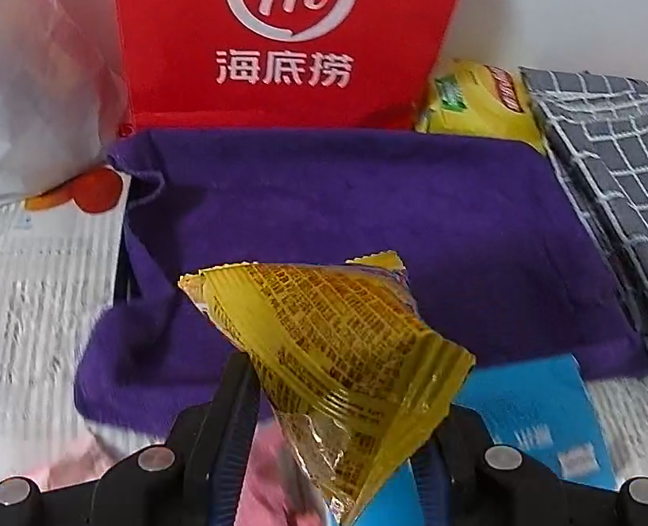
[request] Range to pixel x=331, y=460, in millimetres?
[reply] 96 millimetres or so.
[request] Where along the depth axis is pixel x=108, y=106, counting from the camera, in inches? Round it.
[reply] Depth: 14 inches.
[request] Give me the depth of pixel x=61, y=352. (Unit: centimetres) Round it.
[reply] 27 centimetres from the camera.
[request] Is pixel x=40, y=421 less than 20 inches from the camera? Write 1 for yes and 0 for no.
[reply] 1
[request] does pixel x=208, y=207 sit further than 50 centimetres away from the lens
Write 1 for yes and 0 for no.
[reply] 0
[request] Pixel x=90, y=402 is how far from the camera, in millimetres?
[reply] 239 millimetres or so.
